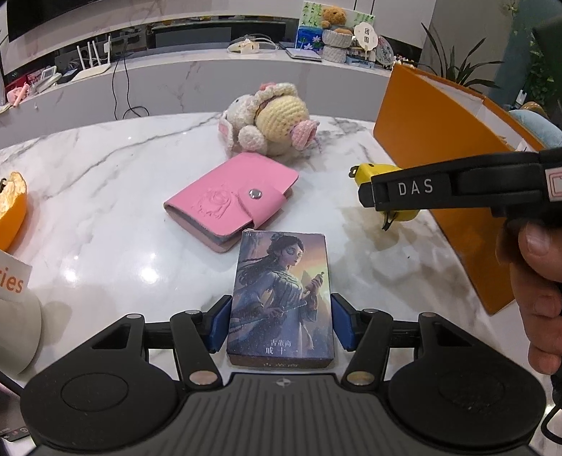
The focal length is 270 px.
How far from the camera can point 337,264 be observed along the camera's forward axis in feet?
0.68

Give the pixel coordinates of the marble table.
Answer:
(103,211)

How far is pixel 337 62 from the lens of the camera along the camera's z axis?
110.6 cm

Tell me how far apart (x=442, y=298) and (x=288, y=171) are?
0.583 feet

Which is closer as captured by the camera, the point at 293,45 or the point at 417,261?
the point at 417,261

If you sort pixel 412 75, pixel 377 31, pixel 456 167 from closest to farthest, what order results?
pixel 456 167 → pixel 412 75 → pixel 377 31

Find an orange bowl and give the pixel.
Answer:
(9, 208)

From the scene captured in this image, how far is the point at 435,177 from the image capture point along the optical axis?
92 millimetres

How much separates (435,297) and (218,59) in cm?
116.6

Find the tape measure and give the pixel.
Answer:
[375,170]

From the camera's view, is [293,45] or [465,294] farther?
[293,45]

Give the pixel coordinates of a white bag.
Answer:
(13, 308)

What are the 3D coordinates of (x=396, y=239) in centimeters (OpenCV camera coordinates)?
(10.6, 1.0, 23.1)

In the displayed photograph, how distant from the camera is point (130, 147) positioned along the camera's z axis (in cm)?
28.9

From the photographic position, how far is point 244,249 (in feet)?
0.53

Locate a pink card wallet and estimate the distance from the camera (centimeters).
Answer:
[232,201], 21.0 centimeters

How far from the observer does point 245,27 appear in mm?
1091

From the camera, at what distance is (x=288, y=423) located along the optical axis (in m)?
0.04

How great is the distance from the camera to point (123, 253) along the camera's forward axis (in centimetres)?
18.9

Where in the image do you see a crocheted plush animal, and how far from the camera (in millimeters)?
(268, 118), 239 millimeters

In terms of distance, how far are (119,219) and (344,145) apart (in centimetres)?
27.6

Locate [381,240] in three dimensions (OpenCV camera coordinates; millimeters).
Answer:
(89, 11, 227)

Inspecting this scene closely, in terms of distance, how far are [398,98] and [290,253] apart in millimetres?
266
